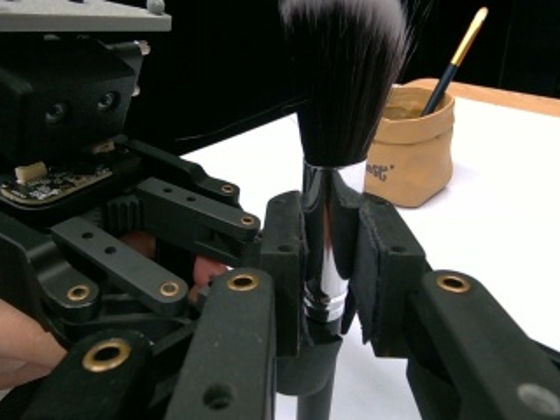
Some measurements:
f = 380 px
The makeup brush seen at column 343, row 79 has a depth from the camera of 73 mm.
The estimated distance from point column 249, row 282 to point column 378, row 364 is 155 mm.
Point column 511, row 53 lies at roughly 1195 mm from the camera.
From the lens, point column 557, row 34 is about 1207 mm away.
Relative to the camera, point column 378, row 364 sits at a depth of 197 mm.
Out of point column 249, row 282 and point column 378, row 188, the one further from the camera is point column 378, row 188.
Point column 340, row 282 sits 94 mm from the camera.
